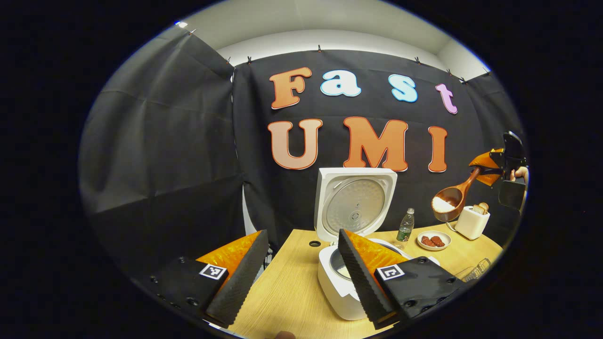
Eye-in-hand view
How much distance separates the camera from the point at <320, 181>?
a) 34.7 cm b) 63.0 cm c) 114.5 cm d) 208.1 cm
a

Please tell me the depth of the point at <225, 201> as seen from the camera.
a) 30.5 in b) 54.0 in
a

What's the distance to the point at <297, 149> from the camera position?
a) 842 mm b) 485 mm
a

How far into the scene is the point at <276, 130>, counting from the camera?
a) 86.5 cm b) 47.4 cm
a

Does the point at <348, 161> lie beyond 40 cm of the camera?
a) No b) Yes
b

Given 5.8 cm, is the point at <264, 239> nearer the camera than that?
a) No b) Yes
a

